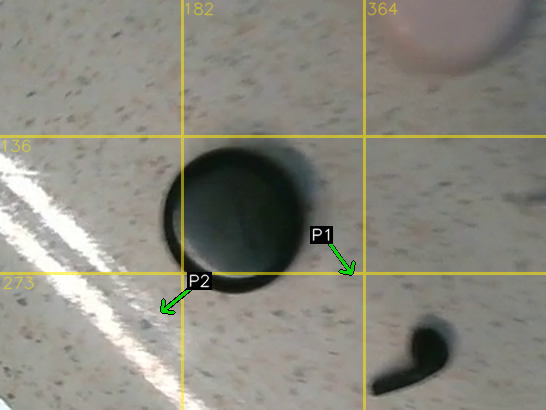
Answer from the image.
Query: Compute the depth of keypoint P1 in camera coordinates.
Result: The estimated depth of keypoint P1 from the camera is 22.2 centimeters.
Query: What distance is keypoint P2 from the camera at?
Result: The photo places keypoint P2 at a depth of 23.0 centimeters.
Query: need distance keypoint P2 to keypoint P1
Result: distance from keypoint P2 to keypoint P1 is roughly 7.0 centimeters
